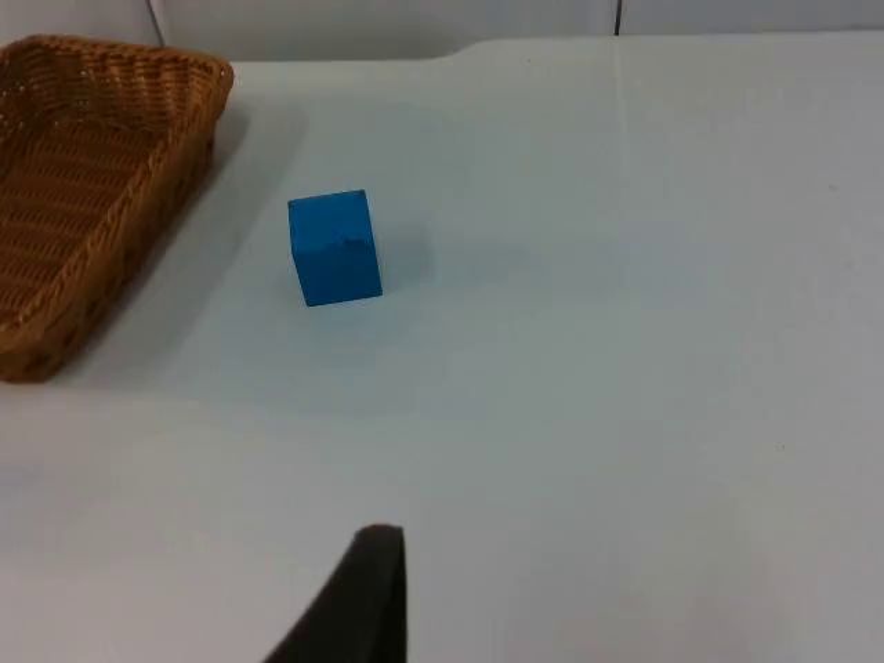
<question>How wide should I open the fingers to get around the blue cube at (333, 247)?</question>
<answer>4.8 cm</answer>
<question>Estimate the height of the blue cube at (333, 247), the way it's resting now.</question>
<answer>4.9 cm</answer>
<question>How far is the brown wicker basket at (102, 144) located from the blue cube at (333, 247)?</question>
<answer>25.5 cm</answer>
